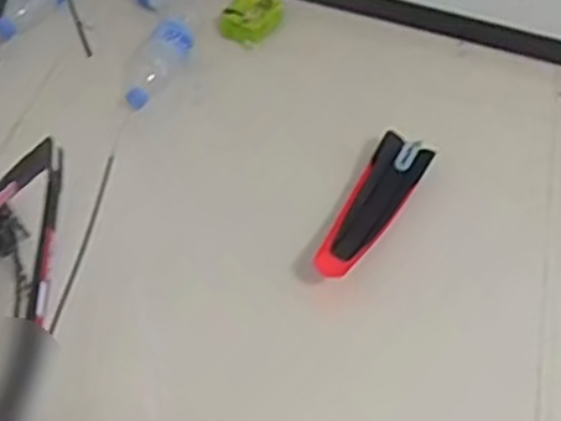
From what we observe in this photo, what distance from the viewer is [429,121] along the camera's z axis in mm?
1124

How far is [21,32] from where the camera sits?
1191 millimetres

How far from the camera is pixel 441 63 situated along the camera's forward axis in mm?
1200

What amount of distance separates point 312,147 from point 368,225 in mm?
142

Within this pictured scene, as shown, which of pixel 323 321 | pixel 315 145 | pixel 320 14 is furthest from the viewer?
pixel 320 14

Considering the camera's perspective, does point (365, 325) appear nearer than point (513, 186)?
Yes

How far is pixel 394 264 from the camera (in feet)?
3.261

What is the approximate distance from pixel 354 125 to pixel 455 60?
22.2 cm

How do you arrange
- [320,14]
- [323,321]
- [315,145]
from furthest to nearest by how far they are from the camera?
[320,14] → [315,145] → [323,321]

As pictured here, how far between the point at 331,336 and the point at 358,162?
28.5cm

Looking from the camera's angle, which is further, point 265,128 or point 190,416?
point 265,128

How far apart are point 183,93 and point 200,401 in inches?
17.99

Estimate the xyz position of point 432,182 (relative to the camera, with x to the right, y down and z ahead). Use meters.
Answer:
(0.214, -0.039, 1.088)

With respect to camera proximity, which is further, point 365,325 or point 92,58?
point 92,58

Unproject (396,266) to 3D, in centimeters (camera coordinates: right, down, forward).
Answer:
(14.9, 7.2, 99.2)

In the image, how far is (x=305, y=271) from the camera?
0.964 metres

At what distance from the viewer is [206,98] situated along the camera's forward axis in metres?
1.159

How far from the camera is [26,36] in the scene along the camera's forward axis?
1194 millimetres

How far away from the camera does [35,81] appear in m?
1.154

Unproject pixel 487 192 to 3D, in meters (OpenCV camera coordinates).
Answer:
(0.298, -0.026, 1.112)

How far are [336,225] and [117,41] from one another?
0.459 meters

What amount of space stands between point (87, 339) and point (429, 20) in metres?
0.718

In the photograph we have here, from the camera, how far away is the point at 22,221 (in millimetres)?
981
